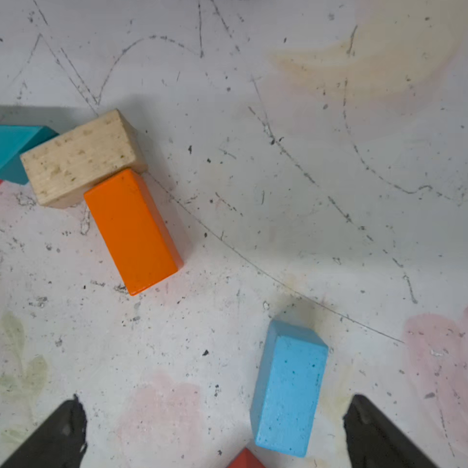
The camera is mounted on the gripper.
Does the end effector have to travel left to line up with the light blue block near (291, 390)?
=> Nope
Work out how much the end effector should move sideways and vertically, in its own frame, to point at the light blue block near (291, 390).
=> 4.2 cm to the right, 6.1 cm down
